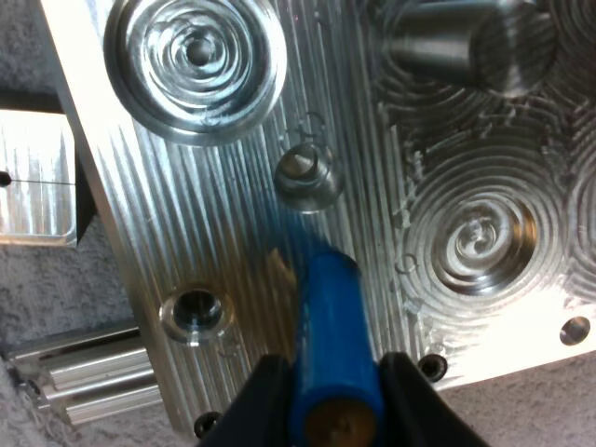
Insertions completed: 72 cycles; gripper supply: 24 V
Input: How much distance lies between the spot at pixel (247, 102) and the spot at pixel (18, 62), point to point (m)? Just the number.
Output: 0.081
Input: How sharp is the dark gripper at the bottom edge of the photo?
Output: The dark gripper at the bottom edge is blurry and out of focus.
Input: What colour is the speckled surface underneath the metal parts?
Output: Grey
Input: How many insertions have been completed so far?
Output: 72 cycles
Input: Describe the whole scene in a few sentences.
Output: A dark gripper reaches in from the bottom edge, with a blue cylindrical object between its fingers, above a shiny machined metal plate. The plate has several round holes and recesses with circular tool marks, and a metal cylinder rests near the top right. Other metal pieces lie to the left on a speckled surface.
